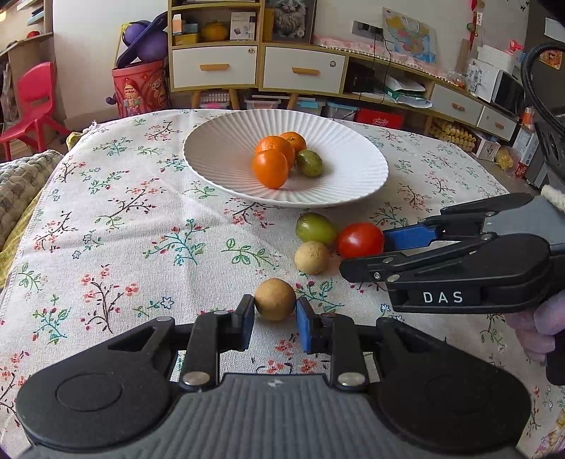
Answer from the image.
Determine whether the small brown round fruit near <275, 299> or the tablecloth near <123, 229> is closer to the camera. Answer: It looks like the small brown round fruit is nearer.
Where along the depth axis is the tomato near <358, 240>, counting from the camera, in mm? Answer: Estimated at 190 millimetres.
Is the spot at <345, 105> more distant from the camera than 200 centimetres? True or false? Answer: False.
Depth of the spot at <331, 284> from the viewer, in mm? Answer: Somewhere near 192 millimetres.
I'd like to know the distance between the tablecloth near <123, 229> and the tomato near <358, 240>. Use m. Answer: That's roughly 0.195 metres.
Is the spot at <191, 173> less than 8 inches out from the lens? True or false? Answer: False.
